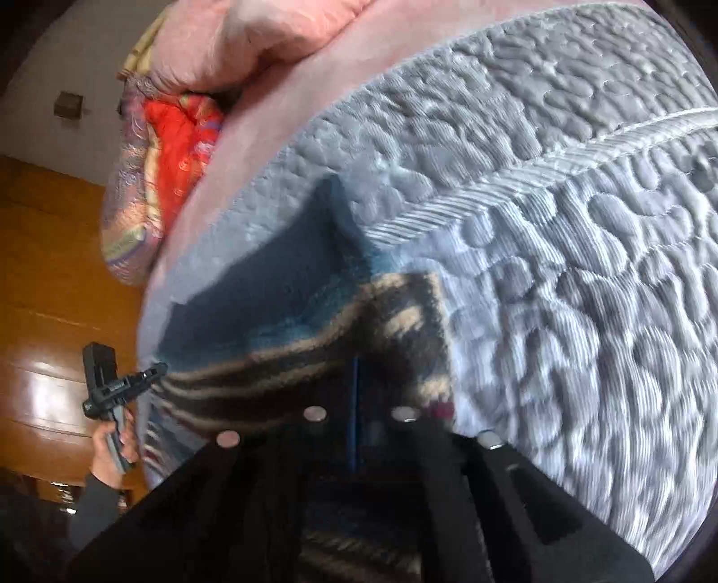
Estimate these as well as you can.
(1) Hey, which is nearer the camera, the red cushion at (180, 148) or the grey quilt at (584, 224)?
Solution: grey quilt
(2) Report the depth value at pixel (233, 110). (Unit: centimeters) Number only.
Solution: 58.0
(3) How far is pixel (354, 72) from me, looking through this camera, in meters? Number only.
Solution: 0.268
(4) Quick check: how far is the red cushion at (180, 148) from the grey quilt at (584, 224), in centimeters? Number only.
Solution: 82.9
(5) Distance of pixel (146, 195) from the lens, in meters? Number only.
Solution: 0.512
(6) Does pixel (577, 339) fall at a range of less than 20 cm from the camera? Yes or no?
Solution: yes
